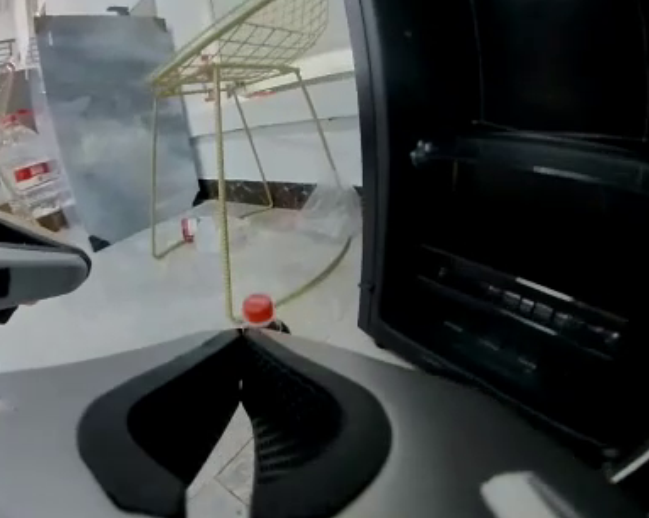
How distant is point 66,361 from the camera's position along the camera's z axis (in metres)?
0.311

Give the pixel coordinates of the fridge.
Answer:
[554, 117]

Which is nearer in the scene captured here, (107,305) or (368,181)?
(368,181)

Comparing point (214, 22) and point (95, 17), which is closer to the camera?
point (95, 17)

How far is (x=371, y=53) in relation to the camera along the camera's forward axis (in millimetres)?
201

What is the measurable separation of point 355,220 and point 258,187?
15.39 inches

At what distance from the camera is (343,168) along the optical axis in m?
0.705

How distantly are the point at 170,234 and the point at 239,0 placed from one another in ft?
3.245

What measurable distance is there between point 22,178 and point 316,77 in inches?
53.86

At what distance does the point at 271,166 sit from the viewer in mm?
802

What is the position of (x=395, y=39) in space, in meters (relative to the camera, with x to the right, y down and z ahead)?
(0.086, -0.209, 0.207)

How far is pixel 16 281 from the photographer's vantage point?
3.06 inches

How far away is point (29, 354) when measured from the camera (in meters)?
0.294

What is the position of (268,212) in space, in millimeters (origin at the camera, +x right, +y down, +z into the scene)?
(-186, -156, 851)

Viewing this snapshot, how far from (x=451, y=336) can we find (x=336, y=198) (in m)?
0.435

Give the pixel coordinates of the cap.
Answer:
(258, 308)

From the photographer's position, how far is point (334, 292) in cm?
50.2

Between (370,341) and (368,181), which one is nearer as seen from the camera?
(368,181)

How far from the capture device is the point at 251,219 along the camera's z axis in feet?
2.663
